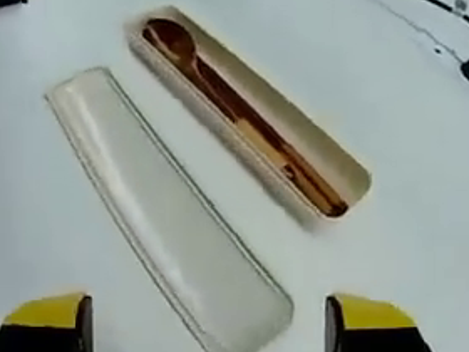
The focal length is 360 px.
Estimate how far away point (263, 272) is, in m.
0.195
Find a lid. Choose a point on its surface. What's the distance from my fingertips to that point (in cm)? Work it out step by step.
Where the fingertips would meet: pixel (229, 286), depth ≈ 12.8 cm
Lid: pixel (166, 207), depth ≈ 21.8 cm
Forward = object depth - fingertip depth = 21.8 - 12.8 = 9.0 cm
Right of the fingertips ≈ -3.2 cm
Down from the fingertips ≈ -1.5 cm
Distance = √(forward² + right² + down²) = √(9.0² + (-3.2)² + (-1.5)²) = 9.7 cm
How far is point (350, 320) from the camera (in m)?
0.084
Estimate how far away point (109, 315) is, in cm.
17.5
